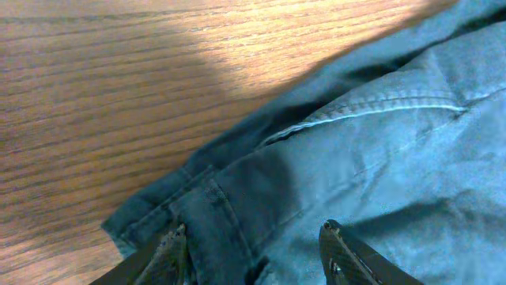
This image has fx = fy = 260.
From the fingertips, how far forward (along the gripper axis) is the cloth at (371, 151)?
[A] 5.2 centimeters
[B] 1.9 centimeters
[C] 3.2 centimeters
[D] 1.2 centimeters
[A] 5.2 centimeters
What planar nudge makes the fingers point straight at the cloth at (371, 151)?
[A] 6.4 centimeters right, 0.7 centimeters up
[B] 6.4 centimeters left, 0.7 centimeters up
[A] 6.4 centimeters right, 0.7 centimeters up
